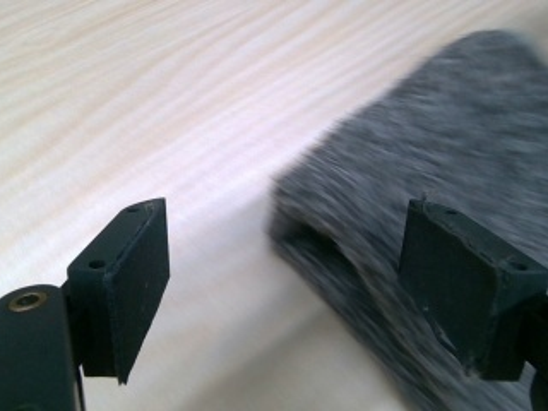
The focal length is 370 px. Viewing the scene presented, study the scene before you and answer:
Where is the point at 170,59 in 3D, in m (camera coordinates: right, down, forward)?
(-0.055, -0.078, 0.194)

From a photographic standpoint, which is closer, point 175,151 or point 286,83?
point 175,151

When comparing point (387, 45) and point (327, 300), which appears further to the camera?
point (387, 45)

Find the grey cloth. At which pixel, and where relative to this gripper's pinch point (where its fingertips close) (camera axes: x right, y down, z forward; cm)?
(482, 161), offset (9.0, -2.6, 6.0)

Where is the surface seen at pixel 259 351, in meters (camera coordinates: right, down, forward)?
(-0.005, 0.053, 0.133)

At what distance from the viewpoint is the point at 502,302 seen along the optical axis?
0.070 metres

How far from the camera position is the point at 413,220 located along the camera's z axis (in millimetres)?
96

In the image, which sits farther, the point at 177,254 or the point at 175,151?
the point at 175,151

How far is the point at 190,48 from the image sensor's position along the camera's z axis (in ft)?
0.649

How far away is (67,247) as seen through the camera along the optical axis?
14.7 cm

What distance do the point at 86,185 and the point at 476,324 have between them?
152 millimetres

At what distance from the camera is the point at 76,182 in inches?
6.29

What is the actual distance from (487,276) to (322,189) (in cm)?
8.4

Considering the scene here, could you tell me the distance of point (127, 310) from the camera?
7.2cm

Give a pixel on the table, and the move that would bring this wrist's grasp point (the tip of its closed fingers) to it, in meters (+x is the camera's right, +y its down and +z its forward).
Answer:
(62, 103), offset (-0.110, -0.057, 0.065)

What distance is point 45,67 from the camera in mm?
188

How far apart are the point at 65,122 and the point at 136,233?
0.413ft

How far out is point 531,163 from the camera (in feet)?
0.569

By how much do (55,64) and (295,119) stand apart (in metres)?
0.131
